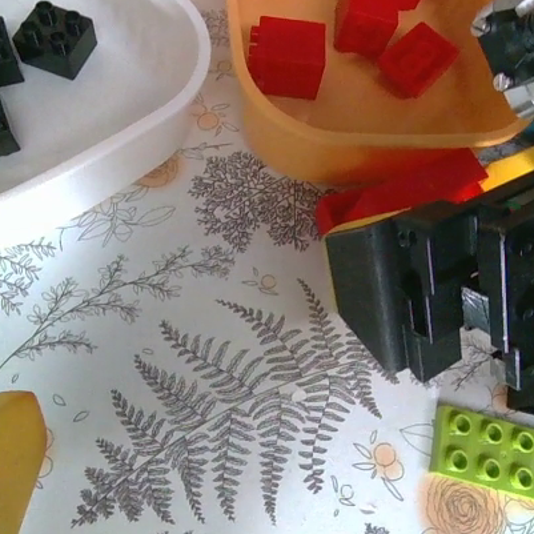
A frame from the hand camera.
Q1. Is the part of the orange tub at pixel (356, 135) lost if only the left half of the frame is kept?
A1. Yes

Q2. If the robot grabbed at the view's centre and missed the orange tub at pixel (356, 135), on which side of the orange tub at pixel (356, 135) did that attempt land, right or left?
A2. Left

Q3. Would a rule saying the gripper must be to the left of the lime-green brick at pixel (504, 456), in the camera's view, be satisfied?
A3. Yes

